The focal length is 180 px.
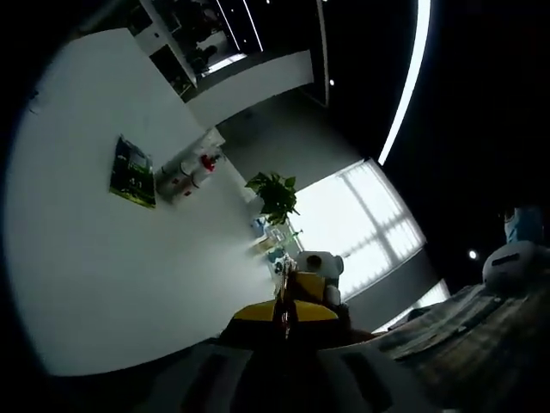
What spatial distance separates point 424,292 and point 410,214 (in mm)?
1258

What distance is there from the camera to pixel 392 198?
2.475 metres

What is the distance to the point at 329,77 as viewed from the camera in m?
2.286

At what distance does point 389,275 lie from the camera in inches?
85.57

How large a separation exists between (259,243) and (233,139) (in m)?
2.871

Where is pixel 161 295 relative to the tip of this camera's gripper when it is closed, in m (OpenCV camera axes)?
(-0.187, 0.071, 0.094)

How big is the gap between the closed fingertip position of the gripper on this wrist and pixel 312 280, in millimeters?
43

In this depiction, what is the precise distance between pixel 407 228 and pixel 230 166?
8.450ft

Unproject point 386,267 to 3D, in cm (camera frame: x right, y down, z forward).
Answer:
(147.7, 70.6, 223.6)

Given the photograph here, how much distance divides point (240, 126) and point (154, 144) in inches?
130.60

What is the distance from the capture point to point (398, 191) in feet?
8.109

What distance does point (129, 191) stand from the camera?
23.7 cm

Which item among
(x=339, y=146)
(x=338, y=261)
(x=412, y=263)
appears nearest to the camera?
(x=338, y=261)

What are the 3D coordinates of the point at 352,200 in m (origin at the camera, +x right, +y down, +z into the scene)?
(1.046, -0.266, 2.586)

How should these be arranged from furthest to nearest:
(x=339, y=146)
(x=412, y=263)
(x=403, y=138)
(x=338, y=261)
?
1. (x=339, y=146)
2. (x=412, y=263)
3. (x=403, y=138)
4. (x=338, y=261)

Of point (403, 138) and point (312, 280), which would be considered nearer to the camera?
point (312, 280)

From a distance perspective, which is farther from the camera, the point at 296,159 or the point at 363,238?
the point at 296,159

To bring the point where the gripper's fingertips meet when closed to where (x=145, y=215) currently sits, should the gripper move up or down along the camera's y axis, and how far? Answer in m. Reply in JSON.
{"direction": "up", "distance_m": 0.055}

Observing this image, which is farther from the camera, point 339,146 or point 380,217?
point 339,146

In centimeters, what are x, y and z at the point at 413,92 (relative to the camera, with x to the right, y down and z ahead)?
(123.4, -118.2, 106.1)

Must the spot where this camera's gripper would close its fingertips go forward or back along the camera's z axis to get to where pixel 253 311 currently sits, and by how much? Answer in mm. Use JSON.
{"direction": "back", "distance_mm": 36}

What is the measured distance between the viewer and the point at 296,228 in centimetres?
261.3

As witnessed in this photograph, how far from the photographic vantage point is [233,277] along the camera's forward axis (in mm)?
501

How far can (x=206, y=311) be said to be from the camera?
0.300m

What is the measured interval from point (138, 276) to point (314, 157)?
116.24 inches

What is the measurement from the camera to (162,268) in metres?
0.252

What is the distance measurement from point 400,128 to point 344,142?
1.329 metres
